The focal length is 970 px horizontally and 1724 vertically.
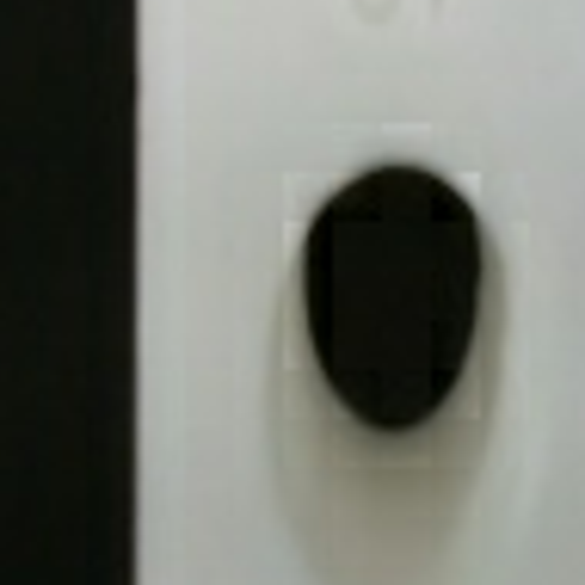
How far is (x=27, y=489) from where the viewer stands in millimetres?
90

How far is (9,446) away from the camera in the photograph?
0.296 feet

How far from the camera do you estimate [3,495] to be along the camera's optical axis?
9.1cm

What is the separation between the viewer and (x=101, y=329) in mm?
89

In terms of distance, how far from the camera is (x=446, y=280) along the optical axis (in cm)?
8.5

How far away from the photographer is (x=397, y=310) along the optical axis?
0.086 metres

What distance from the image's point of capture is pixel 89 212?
0.288ft

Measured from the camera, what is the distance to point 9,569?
9.1 centimetres

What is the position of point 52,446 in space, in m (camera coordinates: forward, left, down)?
(0.090, 0.022, 0.008)

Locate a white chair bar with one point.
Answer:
[409, 52]
